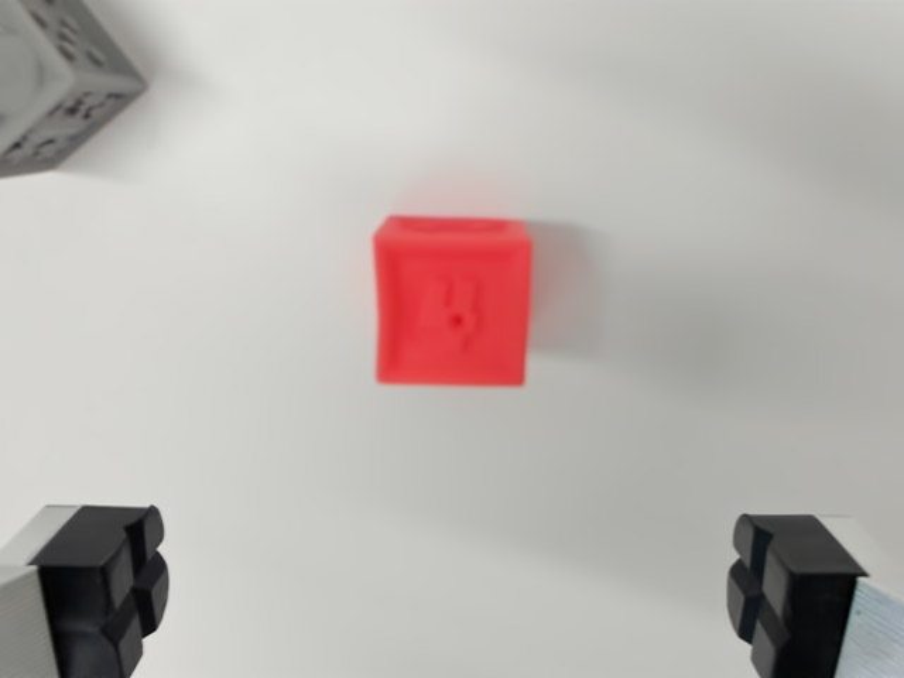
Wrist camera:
Determine the physical width of the red cube at pixel (454, 276).
Around 0.052 m.
Checking: how far is the red cube at pixel (454, 276) from my camera right now?
Around 0.249 m.
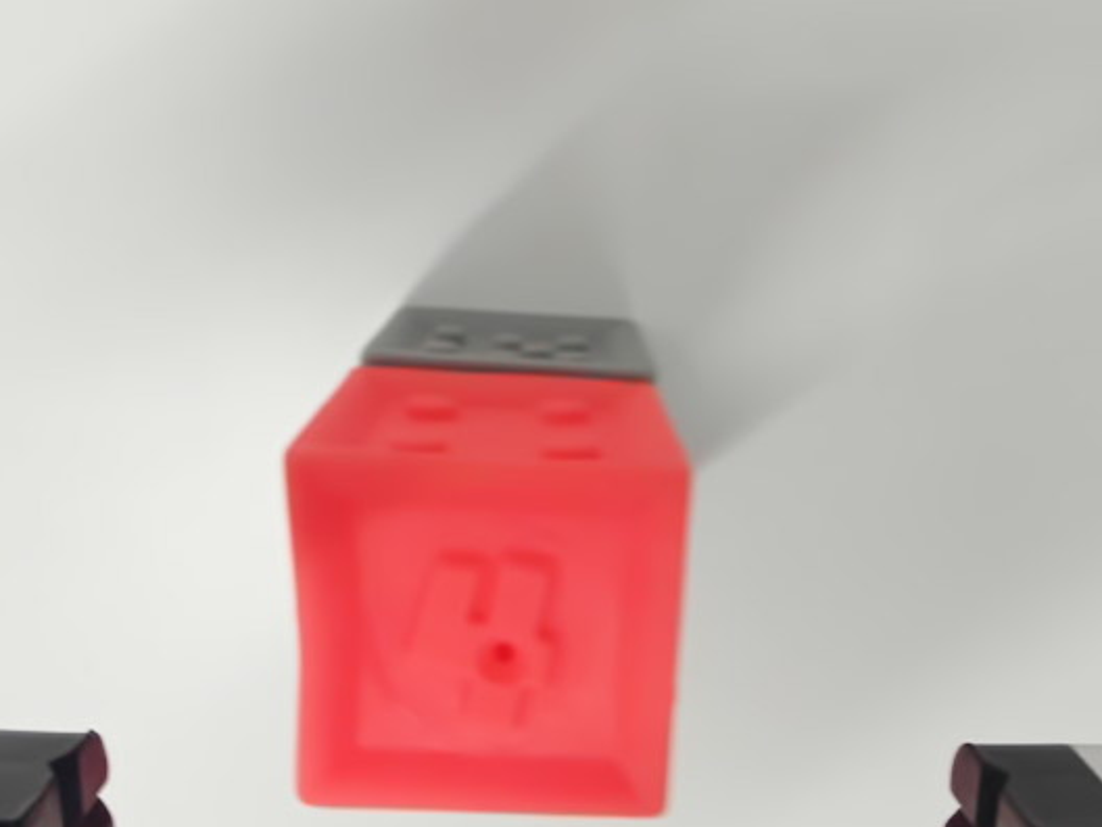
Checking: how far is the red cube at pixel (489, 518) from my camera right now?
Around 0.144 m.
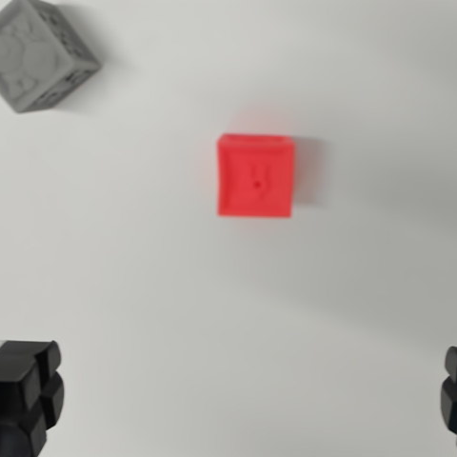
Checking: how far is the red cube at pixel (256, 164) from my camera right now?
Around 0.341 m.
